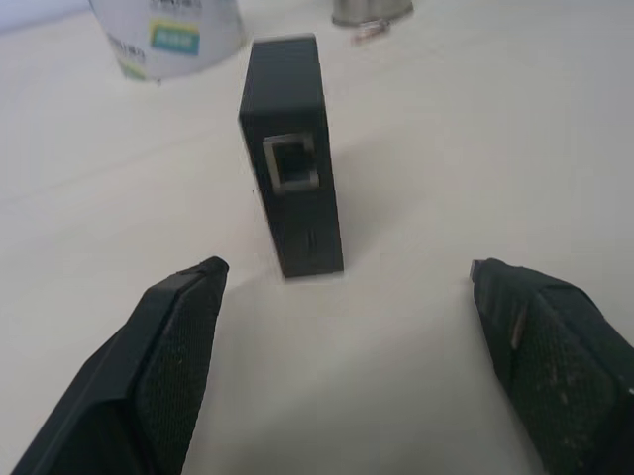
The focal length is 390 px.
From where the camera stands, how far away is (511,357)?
7.7 cm

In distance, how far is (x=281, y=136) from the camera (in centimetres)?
9.0

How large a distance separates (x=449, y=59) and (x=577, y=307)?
18.8cm

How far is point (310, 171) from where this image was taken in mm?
96

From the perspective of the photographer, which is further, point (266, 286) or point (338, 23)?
point (338, 23)

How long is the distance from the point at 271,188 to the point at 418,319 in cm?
5.1

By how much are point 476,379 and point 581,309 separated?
31mm

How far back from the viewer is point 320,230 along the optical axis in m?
0.11

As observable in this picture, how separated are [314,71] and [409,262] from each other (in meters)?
0.06

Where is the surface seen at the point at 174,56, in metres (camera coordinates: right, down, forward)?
(-0.096, -0.124, 0.263)

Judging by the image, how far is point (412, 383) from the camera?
91mm

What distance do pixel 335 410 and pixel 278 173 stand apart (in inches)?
2.25

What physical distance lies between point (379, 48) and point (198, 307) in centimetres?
22.1

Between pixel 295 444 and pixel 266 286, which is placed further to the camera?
pixel 266 286

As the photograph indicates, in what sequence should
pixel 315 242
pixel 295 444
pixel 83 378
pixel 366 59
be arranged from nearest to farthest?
1. pixel 83 378
2. pixel 295 444
3. pixel 315 242
4. pixel 366 59

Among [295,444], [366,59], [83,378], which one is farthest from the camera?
[366,59]

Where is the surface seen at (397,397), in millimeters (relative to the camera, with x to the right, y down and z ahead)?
(18, 36, 89)

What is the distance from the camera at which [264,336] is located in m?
0.10

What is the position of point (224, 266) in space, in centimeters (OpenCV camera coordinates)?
(-2.6, 0.8, 10.9)

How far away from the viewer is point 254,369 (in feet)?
0.32

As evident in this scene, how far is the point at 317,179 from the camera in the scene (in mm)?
97

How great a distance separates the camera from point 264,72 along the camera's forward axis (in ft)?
0.33

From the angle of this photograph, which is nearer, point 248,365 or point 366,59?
point 248,365
